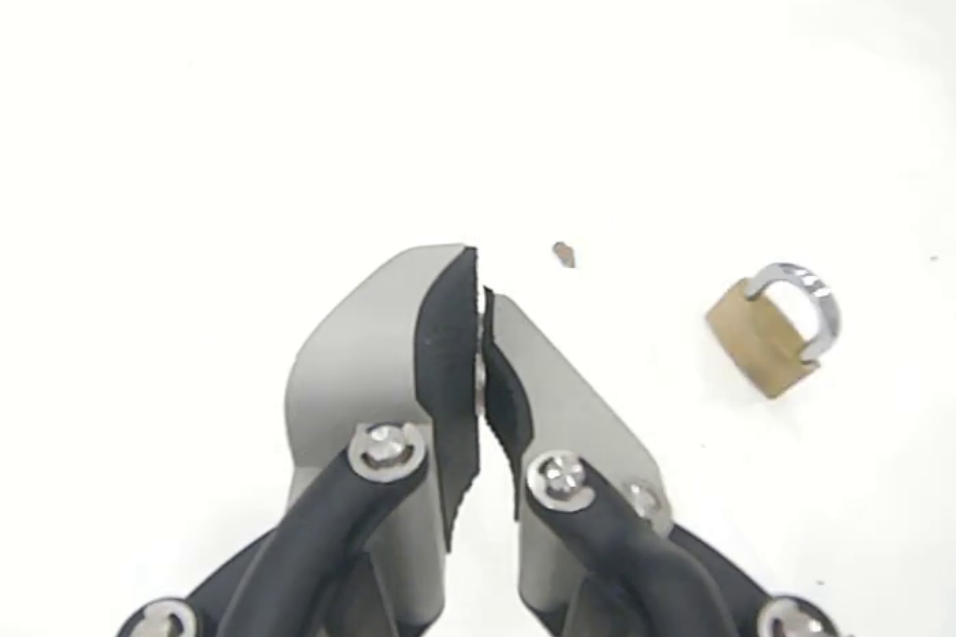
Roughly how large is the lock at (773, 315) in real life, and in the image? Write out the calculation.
True span ≈ 4.3 cm
Opposite edges: (744, 279), (817, 369)
Span in the image = √((817 - 744)² + (369 - 279)²) = 116 px
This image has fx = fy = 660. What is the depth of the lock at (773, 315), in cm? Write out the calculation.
Depth = focal length · true span / span in the image = 660 · 4.3 / 116 = 24.5 cm
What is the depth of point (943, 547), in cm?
24.8
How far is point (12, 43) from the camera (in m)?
0.32
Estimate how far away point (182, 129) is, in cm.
30.3
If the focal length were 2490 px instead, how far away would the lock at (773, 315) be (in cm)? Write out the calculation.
Depth = focal length · true span / span in the image = 2490 · 4.3 / 116 = 92.3 cm
